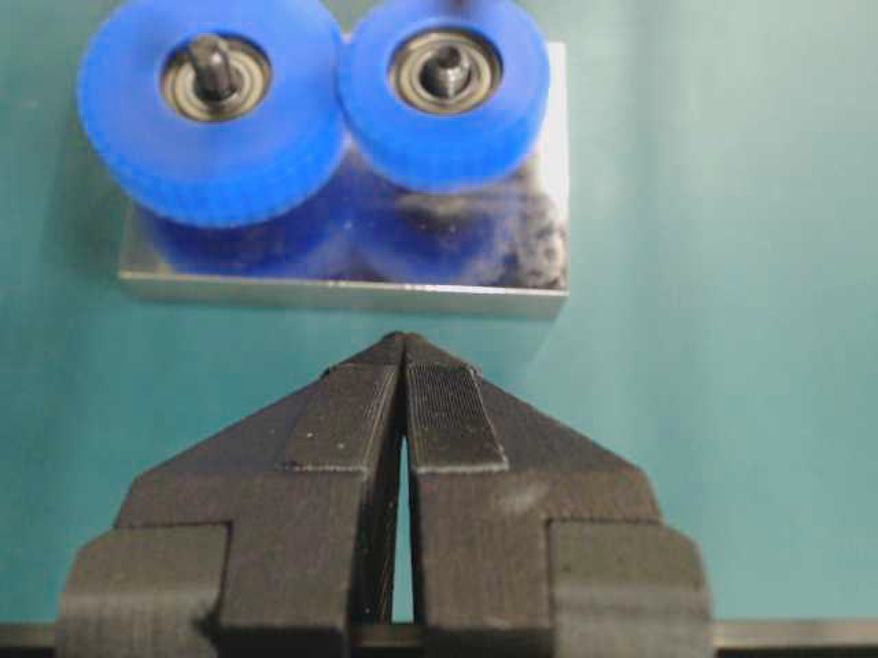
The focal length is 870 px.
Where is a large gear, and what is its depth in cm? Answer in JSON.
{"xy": [210, 110], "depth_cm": 25.8}
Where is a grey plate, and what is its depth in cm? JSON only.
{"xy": [345, 292], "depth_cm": 28.5}
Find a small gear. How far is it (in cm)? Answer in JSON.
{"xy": [447, 87], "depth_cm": 24.3}
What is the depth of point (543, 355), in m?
0.296
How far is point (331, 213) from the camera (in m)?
0.290
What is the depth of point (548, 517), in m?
0.081
